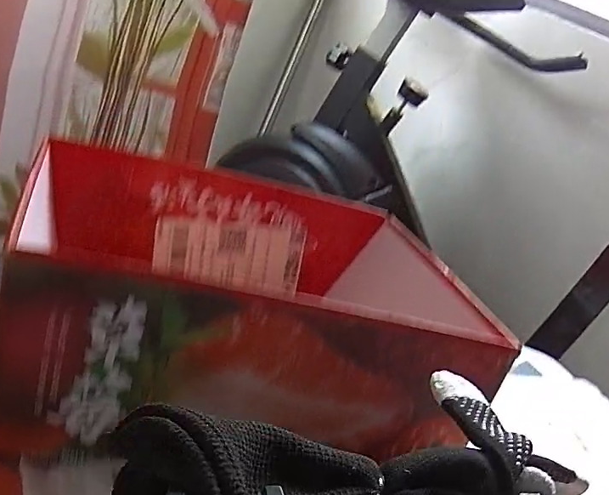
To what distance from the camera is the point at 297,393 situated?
0.347 m

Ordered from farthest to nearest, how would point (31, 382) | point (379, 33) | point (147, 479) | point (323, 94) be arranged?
point (323, 94), point (379, 33), point (31, 382), point (147, 479)

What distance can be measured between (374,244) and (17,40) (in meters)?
0.528

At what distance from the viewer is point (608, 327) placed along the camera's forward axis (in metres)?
1.178

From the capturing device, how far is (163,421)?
0.470 feet

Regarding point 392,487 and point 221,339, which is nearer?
point 392,487

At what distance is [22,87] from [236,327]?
617 millimetres

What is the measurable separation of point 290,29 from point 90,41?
2.659 feet

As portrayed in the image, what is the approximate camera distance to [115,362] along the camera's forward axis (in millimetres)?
310

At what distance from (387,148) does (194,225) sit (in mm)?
713

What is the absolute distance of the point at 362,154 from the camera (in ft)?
3.948

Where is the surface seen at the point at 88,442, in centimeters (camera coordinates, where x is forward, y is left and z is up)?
(32.5, 11.9, -10.7)

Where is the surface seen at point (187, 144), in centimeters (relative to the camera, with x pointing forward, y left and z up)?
(103.0, 18.9, 17.3)

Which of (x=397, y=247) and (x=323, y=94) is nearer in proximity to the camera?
(x=397, y=247)

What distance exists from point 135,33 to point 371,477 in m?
0.825

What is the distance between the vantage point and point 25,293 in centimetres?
28.2

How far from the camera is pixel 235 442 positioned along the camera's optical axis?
5.72 inches

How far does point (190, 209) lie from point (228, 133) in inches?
41.33

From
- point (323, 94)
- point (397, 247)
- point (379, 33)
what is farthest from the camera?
point (323, 94)

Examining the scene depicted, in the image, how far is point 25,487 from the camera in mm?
293

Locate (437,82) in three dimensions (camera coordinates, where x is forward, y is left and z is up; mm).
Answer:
(1404, -309, 382)

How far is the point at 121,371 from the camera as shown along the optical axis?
1.024 ft
